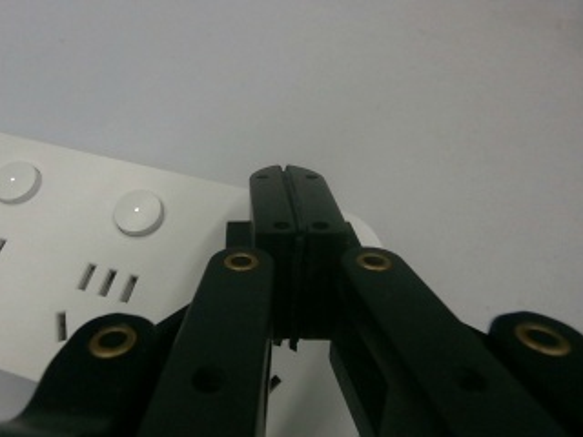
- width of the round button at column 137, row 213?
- 1.4 centimeters.
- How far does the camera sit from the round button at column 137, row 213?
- 11.9 centimeters.
